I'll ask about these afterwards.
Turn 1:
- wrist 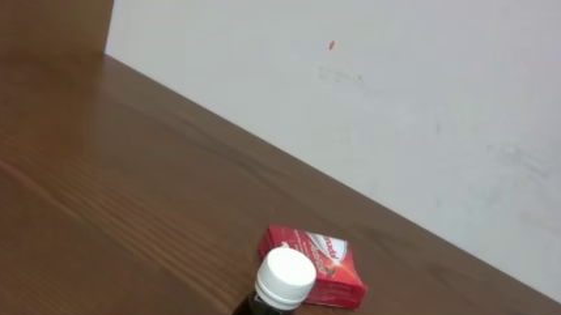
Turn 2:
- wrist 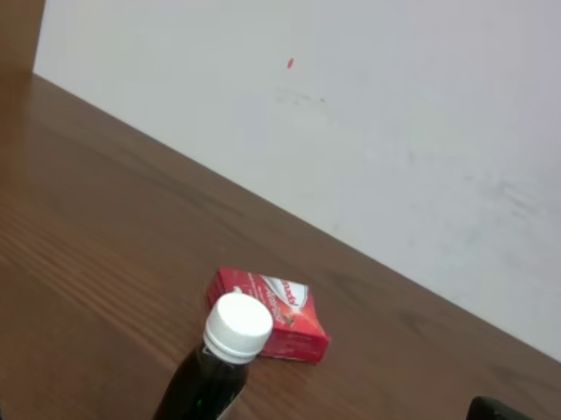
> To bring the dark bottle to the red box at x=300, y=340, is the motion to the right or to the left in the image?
right
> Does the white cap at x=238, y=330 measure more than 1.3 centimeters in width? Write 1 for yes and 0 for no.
1
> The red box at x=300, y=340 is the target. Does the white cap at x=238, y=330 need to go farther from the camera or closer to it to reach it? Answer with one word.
farther
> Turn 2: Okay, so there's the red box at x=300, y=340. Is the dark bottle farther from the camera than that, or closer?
closer
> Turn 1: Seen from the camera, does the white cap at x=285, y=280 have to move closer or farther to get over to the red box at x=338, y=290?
farther
